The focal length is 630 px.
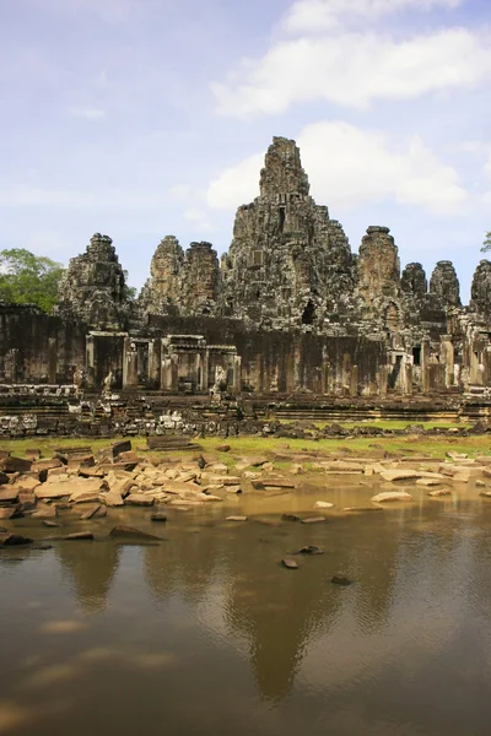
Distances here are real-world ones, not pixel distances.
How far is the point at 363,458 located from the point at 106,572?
307 inches

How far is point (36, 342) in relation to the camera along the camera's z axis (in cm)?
2248

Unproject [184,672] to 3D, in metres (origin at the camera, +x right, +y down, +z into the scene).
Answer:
(-0.35, 1.76, 3.62)

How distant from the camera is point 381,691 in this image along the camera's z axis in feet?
11.3

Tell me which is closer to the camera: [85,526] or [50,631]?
[50,631]

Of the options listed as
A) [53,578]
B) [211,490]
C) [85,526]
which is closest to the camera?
[53,578]

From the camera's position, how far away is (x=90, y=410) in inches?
687

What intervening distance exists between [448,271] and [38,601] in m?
47.6

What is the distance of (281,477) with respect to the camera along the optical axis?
32.2 feet

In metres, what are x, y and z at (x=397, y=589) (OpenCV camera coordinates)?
(1.24, 1.81, 5.13)

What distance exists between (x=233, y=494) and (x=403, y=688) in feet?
17.6

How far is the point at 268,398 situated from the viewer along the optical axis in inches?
842

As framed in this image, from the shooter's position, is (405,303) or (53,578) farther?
(405,303)

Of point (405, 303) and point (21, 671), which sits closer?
point (21, 671)

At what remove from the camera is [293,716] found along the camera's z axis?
3178mm

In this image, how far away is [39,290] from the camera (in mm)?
45969

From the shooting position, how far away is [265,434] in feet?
54.3

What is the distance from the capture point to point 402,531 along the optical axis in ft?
23.0

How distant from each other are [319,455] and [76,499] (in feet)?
18.5

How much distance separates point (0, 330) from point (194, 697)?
2065 centimetres

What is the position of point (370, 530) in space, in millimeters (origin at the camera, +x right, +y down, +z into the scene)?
(1389, 1813, 6988)

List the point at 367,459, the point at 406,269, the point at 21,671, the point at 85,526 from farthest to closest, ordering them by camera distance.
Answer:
the point at 406,269 > the point at 367,459 > the point at 85,526 > the point at 21,671

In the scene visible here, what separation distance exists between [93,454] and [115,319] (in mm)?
13799
